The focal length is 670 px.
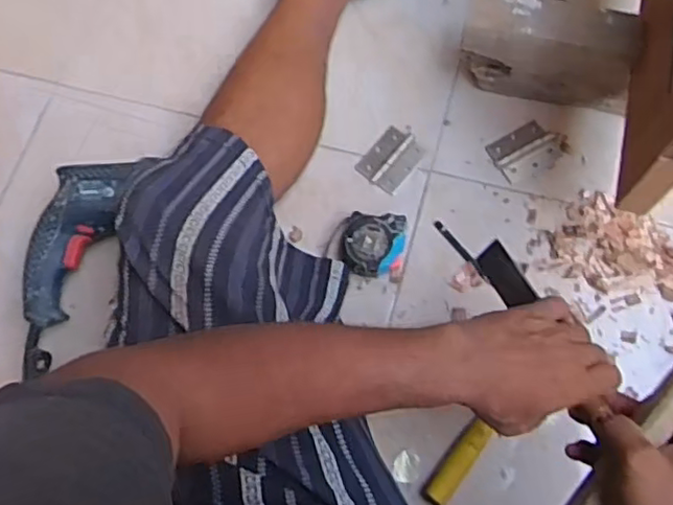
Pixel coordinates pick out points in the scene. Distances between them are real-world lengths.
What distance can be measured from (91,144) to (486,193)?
49.5 centimetres

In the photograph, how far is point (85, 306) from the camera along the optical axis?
784 mm

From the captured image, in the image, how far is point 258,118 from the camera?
73.3 centimetres

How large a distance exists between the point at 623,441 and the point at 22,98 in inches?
31.24

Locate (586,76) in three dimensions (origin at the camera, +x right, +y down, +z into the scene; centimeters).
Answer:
(29.0, -20.3, 75.7)

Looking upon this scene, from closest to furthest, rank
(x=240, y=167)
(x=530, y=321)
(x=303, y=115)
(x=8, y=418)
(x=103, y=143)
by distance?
(x=8, y=418) < (x=530, y=321) < (x=240, y=167) < (x=303, y=115) < (x=103, y=143)

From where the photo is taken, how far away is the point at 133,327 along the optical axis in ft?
1.988

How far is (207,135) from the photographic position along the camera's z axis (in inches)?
26.94

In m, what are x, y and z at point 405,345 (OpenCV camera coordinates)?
(0.050, 0.066, 0.476)

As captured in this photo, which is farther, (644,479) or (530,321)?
(530,321)

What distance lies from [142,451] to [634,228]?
62.8 cm

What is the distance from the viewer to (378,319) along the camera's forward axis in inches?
30.02

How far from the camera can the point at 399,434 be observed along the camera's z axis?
722 millimetres

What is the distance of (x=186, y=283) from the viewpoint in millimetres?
600

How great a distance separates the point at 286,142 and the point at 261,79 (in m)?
0.076

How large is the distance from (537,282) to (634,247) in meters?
0.119

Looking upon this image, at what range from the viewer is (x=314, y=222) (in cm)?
80.7

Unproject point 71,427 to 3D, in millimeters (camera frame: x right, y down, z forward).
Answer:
(-122, 80, 316)

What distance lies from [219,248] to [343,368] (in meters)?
0.213

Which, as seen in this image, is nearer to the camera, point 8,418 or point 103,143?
point 8,418

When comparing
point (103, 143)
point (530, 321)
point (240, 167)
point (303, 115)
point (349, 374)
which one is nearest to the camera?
point (349, 374)

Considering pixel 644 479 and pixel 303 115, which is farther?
pixel 303 115

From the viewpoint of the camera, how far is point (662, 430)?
1.627ft
